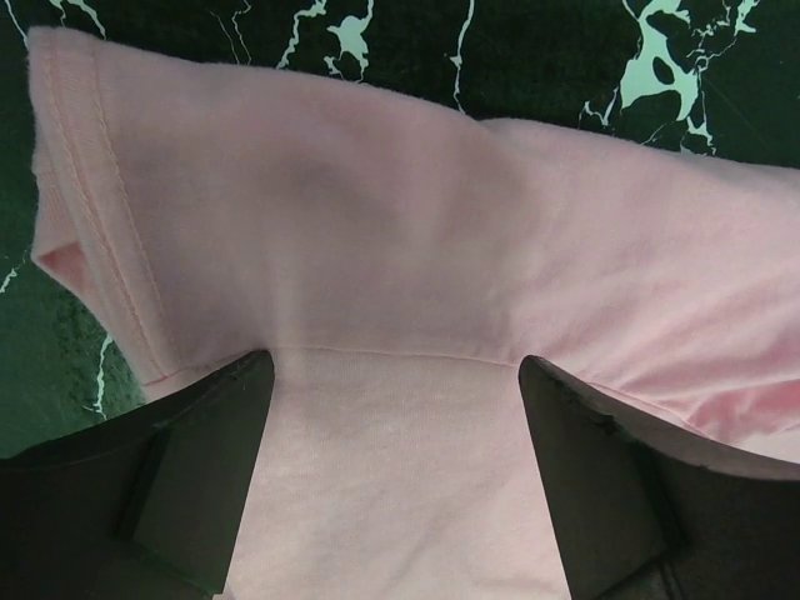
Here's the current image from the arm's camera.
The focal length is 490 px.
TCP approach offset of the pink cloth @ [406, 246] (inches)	0.9
